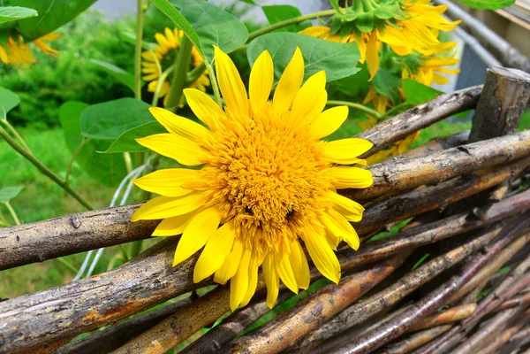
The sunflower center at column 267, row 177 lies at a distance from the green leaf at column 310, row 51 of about 5.5 in.
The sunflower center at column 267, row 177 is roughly 3.2 in across.
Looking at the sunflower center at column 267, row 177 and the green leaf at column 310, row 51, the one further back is the green leaf.
